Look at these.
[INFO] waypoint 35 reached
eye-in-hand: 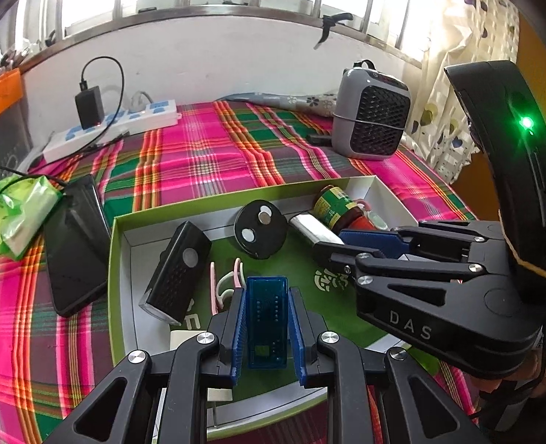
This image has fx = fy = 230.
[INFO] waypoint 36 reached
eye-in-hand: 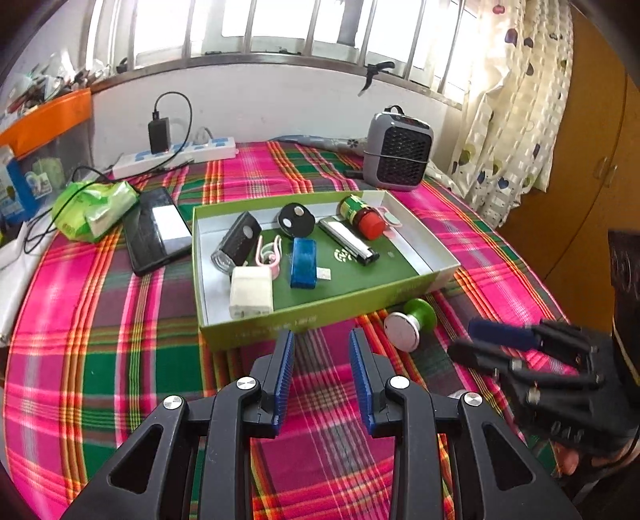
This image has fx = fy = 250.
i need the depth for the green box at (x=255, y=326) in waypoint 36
approx. 15.1 cm
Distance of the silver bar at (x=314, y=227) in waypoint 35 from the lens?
approx. 17.2 cm
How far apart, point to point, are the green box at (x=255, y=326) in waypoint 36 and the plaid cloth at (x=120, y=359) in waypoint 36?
approx. 11.8 cm
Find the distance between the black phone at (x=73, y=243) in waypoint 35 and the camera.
approx. 13.8 cm
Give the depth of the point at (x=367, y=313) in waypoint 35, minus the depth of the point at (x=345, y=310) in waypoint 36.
-9.6 cm
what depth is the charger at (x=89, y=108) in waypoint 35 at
approx. 23.5 cm
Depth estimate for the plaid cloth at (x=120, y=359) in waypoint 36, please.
approx. 13.4 cm
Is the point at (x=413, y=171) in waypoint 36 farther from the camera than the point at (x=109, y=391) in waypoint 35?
yes
